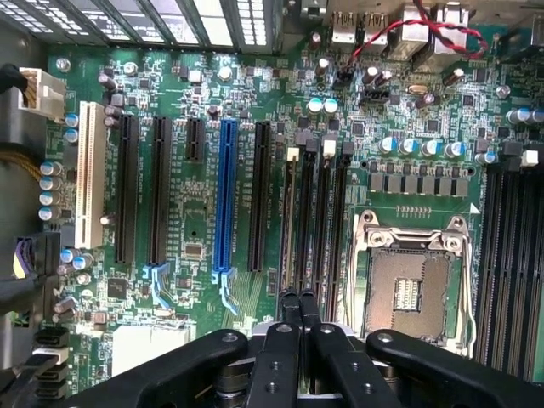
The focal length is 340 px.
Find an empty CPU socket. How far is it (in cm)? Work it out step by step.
Pixel: (408, 290)
Endpoints: (368, 275), (465, 280)
Span in pixels = sqrt((465 - 368)**2 + (280 - 275)**2) = 97 px
Actual span ~ 6.3 cm
Depth = focal length * actual span / span in pixels = 340 * 6.3 / 97 = 22.1 cm
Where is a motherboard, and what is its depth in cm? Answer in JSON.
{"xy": [196, 246], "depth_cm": 21.0}
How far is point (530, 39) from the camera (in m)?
0.180
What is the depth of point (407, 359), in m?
0.096
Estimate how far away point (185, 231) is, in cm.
21.0
